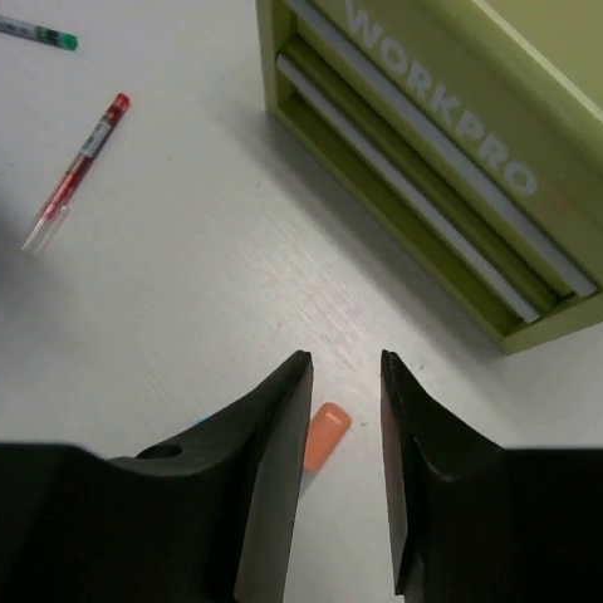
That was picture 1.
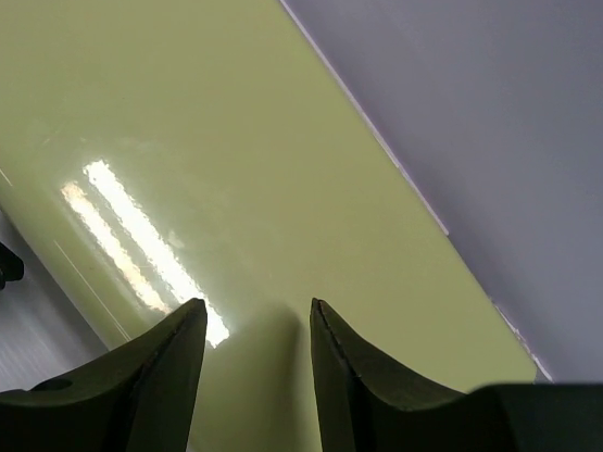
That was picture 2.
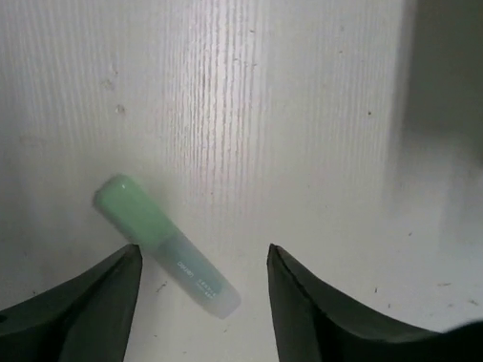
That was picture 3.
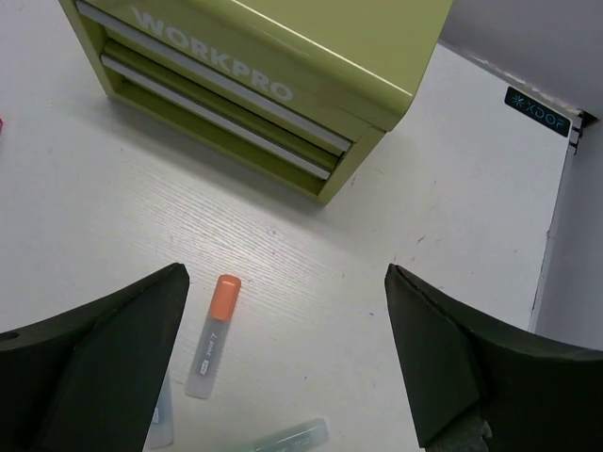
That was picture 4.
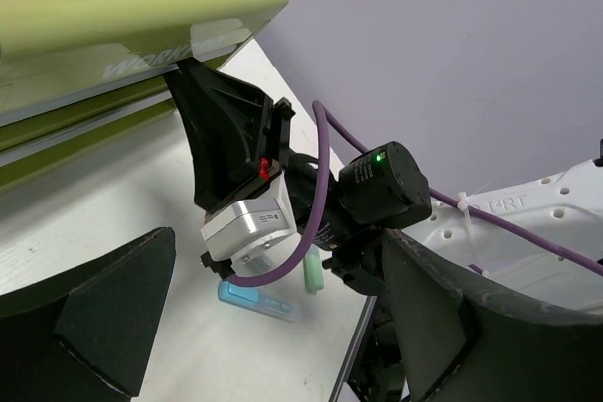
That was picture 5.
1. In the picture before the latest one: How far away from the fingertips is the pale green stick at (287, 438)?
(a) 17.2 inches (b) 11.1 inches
b
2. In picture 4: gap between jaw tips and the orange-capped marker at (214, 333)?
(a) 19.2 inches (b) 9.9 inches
b
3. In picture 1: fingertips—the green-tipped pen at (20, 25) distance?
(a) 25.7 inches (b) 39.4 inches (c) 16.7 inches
c
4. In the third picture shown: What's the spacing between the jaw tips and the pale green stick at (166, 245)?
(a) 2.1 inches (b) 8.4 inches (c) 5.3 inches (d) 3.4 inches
d
